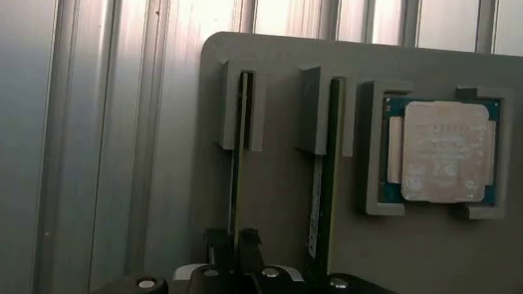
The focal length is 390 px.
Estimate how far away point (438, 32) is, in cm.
18.7
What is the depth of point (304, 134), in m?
0.17
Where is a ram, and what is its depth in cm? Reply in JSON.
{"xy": [238, 150], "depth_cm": 15.3}
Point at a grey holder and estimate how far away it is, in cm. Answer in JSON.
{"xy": [290, 64], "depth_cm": 17.5}
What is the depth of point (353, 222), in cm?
17.6
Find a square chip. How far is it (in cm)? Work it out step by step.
Location: (441, 152)
Opposite edges: (436, 202), (442, 101)
Span in pixels = √((442 - 436)² + (202 - 101)²) = 101 px
True span ≈ 4.3 cm
Distance from the camera = focal length × true span / span in pixels = 390 × 4.3 / 101 = 16.6 cm
